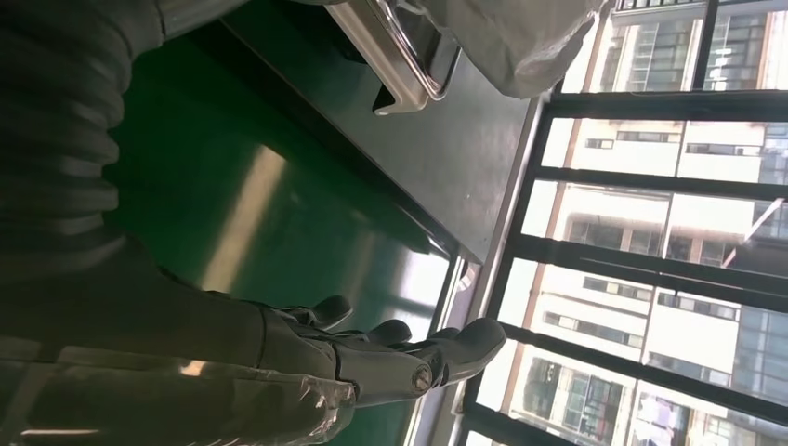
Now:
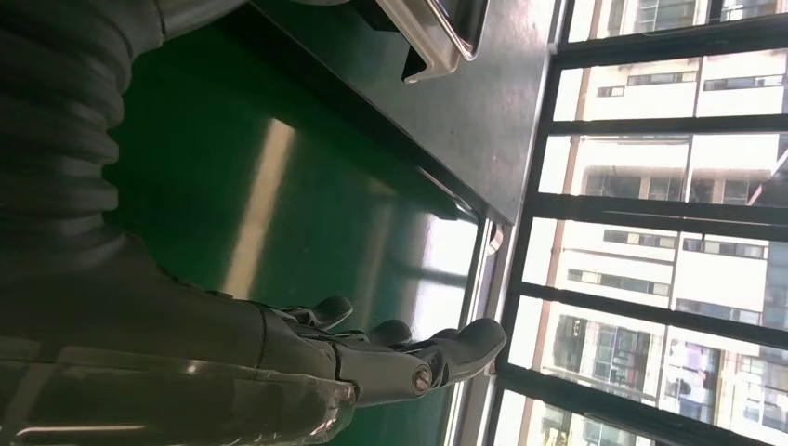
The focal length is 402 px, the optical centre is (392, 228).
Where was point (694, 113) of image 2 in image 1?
[676, 173]
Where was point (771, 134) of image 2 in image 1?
[747, 201]
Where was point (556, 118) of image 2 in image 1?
[544, 163]
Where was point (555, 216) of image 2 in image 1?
[535, 258]
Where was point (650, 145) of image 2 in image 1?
[634, 199]
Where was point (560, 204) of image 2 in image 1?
[542, 248]
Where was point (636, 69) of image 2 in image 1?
[625, 125]
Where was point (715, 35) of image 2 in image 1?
[699, 102]
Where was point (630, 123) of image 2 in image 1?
[615, 175]
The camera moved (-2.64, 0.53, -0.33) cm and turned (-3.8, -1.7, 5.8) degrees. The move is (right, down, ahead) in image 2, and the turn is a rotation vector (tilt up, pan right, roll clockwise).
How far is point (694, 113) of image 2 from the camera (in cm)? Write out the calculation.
Same point in image 1: (676, 173)
Lens distortion: small
Corrected for the turn = (676, 173) rotated by (3.8, 1.7, -5.8) degrees = (690, 114)
Shift in x = 690 - 694 = -4 px, too small to triangulate
Depth by eye ≈ 244.7 cm
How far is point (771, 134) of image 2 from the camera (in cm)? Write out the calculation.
Same point in image 1: (747, 201)
Lens distortion: small
Corrected for the turn = (747, 201) rotated by (3.8, 1.7, -5.8) degrees = (766, 135)
Shift in x = 766 - 771 = -5 px, too small to triangulate
Depth by eye ≈ 225.6 cm
